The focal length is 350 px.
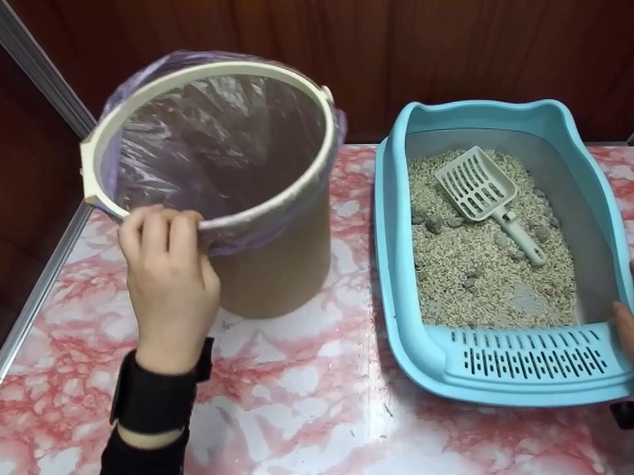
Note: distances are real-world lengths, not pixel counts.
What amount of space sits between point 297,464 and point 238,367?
15.3 centimetres

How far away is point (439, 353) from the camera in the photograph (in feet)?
1.264

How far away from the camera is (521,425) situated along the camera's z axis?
43.9 centimetres

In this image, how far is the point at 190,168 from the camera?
50.4cm

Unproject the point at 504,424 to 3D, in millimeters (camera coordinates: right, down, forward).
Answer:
(249, 248, 442)

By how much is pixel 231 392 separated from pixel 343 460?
17.7 centimetres

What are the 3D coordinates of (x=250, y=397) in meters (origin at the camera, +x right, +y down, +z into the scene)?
(-0.092, 0.224, 0.492)

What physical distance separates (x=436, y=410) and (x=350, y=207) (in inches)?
14.51

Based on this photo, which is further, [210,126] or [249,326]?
[249,326]

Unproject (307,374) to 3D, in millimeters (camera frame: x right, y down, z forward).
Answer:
(-13, 197, 501)

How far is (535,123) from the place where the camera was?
0.578 m

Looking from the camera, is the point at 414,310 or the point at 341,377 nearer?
the point at 414,310

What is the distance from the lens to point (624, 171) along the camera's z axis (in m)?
0.653

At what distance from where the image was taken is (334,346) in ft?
1.704

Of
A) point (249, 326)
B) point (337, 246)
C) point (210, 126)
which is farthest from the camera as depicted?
point (337, 246)

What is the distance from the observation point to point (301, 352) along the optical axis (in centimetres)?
51.8

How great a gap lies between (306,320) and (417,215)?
258mm

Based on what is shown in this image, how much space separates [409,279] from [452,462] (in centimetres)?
23.5

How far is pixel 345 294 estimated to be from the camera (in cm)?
56.3

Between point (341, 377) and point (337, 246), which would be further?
point (337, 246)

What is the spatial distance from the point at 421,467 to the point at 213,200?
0.451 meters

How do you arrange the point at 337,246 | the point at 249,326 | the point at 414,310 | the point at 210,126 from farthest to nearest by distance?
the point at 337,246 → the point at 249,326 → the point at 210,126 → the point at 414,310

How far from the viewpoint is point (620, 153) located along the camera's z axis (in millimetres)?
676
